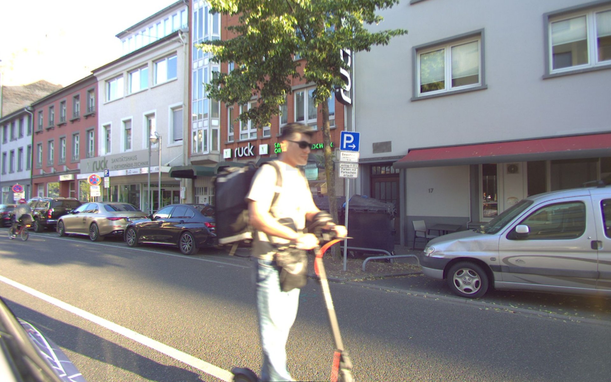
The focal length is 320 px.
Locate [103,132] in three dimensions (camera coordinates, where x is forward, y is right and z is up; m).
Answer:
(21.20, -13.16, 3.75)

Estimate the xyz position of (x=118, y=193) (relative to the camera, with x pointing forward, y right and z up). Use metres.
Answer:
(19.66, -11.28, -0.19)

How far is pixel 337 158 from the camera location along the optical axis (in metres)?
6.81

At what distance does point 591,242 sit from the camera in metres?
4.23

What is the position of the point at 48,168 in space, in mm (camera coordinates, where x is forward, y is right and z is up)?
(26052, -20711, 1673)

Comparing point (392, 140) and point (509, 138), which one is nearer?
point (509, 138)

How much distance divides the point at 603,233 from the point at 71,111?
29.7 m

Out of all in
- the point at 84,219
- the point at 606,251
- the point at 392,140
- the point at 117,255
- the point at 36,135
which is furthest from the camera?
the point at 36,135

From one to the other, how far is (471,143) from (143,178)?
16.0 metres

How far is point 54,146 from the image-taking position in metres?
25.6

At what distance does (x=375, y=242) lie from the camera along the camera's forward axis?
7.82 metres

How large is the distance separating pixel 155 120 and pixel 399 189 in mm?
14120

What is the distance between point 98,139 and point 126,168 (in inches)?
252

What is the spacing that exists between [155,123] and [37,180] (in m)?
17.5

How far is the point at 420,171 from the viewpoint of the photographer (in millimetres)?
9864

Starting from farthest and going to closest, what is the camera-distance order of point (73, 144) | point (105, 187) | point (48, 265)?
point (73, 144), point (105, 187), point (48, 265)

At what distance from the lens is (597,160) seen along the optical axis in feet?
24.9

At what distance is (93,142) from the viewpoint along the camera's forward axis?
72.9ft

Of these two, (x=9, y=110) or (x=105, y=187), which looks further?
(x=9, y=110)

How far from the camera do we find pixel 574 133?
7.77 metres

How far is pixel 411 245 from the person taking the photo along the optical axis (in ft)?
32.7

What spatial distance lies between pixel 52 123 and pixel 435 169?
99.6 ft
